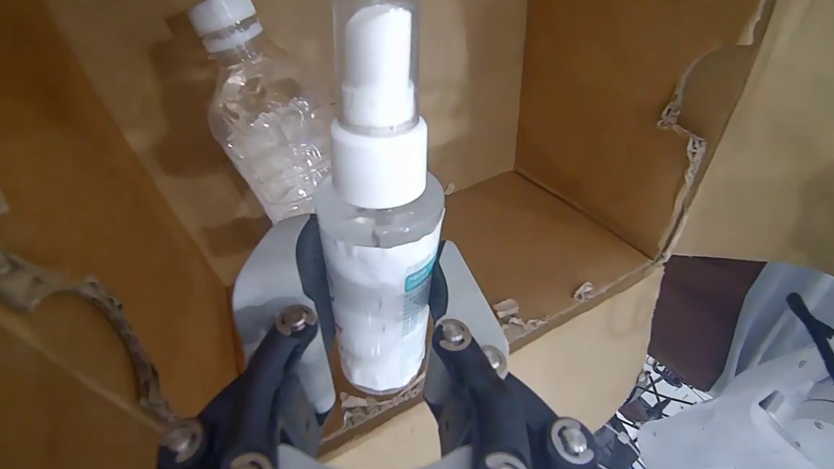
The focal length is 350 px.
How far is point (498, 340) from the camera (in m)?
0.094
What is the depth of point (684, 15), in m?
0.161
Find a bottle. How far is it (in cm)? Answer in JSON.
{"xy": [268, 123], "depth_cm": 19.1}
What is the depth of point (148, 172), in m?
0.212
